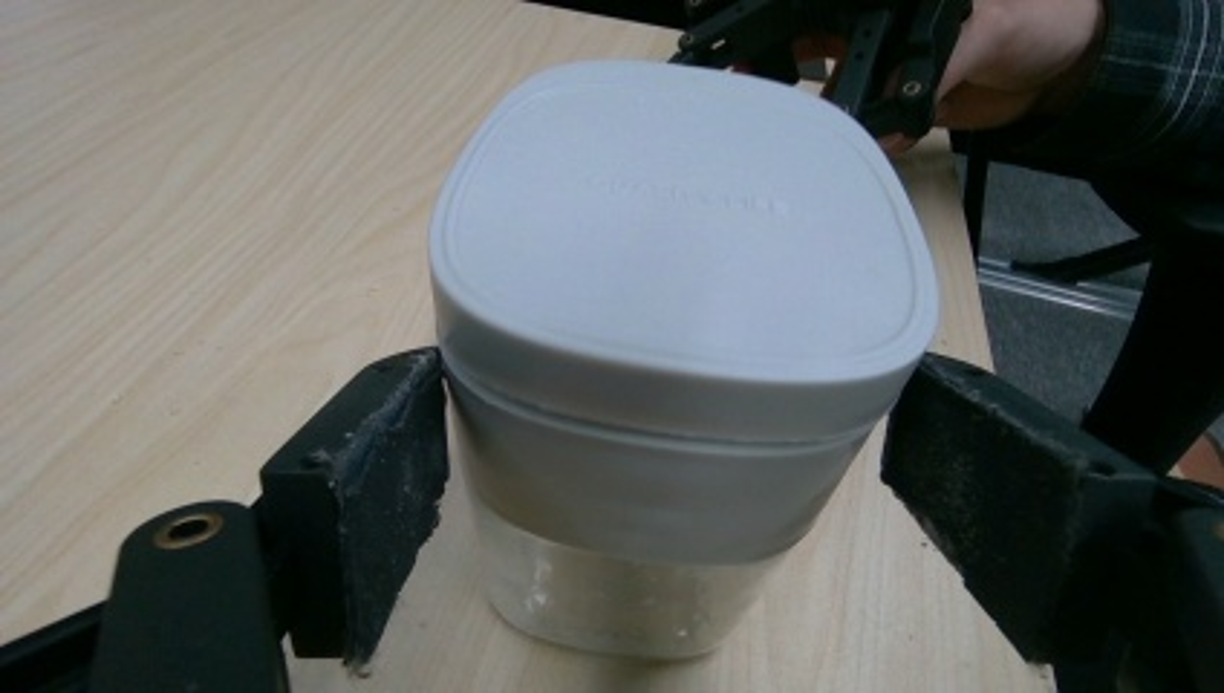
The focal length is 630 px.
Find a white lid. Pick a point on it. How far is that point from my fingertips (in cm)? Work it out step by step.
Where the fingertips would meet: at (665, 387), depth ≈ 11.4 cm
White lid: at (679, 238), depth ≈ 8.1 cm
Forward = object depth − fingertip depth = 8.1 − 11.4 = -3.3 cm
Right of the fingertips ≈ -0.1 cm
Down from the fingertips ≈ -2.1 cm
Straight-line distance = √(forward² + right² + down²) = √((-3.3)² + (-0.1)² + (-2.1)²) = 3.9 cm
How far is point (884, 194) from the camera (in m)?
0.091
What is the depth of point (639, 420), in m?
0.073
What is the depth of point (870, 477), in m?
0.200
